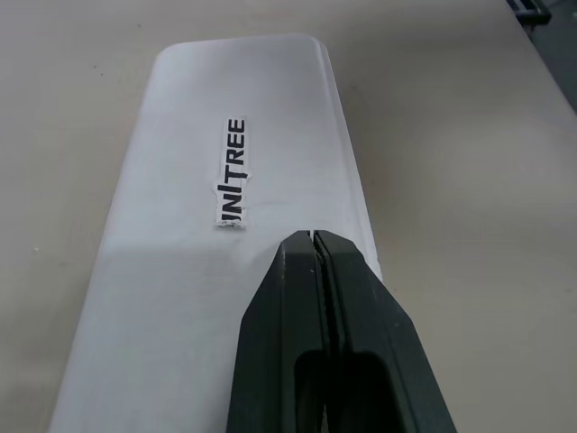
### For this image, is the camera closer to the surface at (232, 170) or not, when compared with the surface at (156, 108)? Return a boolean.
true

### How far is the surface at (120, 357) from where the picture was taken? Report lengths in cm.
~8.7 centimetres

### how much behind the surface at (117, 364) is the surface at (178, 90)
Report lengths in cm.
~5.6 centimetres

